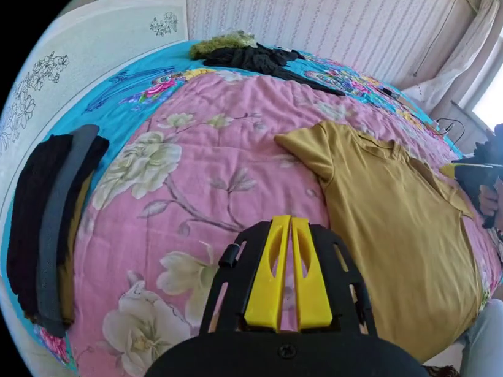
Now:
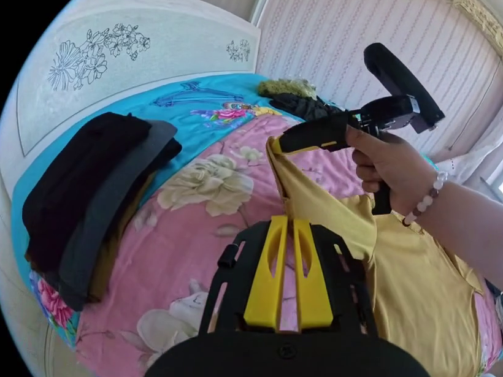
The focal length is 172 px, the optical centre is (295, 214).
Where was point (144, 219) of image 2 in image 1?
[85, 228]
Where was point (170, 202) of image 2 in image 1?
[102, 200]
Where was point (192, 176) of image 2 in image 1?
[121, 165]
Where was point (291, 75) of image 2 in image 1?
[225, 30]
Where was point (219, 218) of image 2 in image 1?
[145, 198]
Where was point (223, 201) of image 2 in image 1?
[149, 179]
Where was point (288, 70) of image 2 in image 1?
[223, 26]
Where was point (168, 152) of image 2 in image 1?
[96, 152]
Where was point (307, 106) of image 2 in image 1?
[244, 55]
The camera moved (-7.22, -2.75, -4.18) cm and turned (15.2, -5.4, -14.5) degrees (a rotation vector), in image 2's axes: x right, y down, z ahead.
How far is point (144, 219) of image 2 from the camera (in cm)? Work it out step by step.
Same point in image 1: (85, 228)
Lens distortion: too large to triangulate
Estimated depth ≈ 21.0 cm
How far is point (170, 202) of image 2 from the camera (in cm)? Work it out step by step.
Same point in image 1: (102, 200)
Lens distortion: too large to triangulate
Estimated depth ≈ 24.9 cm
